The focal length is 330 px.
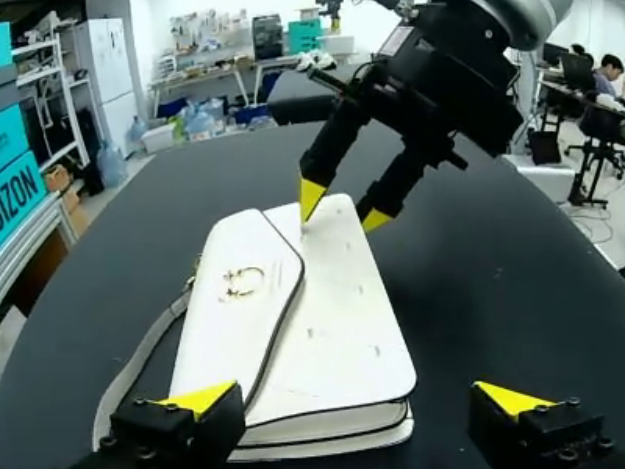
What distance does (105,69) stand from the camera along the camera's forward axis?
2.941 meters

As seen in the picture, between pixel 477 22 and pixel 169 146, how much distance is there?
13.160 feet

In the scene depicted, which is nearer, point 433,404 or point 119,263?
point 433,404

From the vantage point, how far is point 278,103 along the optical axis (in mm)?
1078

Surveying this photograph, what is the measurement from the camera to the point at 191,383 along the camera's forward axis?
16.4 centimetres

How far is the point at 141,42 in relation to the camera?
3.530 meters

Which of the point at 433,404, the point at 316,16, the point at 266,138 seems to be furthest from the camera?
the point at 316,16

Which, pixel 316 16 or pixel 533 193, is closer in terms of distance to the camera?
pixel 533 193

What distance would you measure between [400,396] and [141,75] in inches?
191.11

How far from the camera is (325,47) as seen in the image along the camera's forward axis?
389.8 centimetres

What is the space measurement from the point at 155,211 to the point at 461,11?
18.49 inches

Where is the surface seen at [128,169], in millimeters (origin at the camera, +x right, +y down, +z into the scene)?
(-2097, -782, 3311)

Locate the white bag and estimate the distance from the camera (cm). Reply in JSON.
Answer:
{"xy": [308, 332], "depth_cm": 18.2}

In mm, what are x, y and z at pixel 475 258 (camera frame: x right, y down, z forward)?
(161, 21, 299)

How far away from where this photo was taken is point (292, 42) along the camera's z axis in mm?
3871

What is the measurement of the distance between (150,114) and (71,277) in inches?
175.14

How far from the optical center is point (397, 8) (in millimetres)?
175

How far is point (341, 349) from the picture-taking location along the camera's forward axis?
6.61 inches
